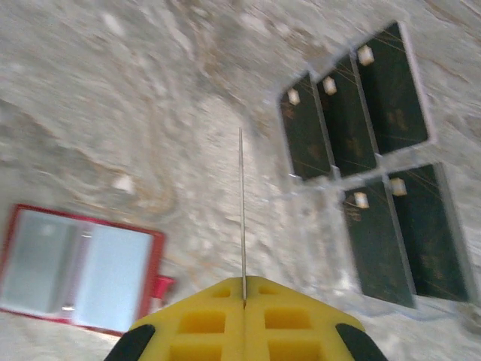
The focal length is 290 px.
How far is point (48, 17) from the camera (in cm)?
32.3
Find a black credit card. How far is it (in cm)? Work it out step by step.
Location: (400, 128)
Edge pixels: (379, 33), (405, 147)
Span in the image = √((405 - 379)² + (147 - 33)²) = 117 px
Physical span ≈ 8.1 cm
Distance from the camera = focal length × physical span / span in the image = 290 × 8.1 / 117 = 20.1 cm
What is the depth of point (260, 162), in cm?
29.9
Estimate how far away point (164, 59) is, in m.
0.315
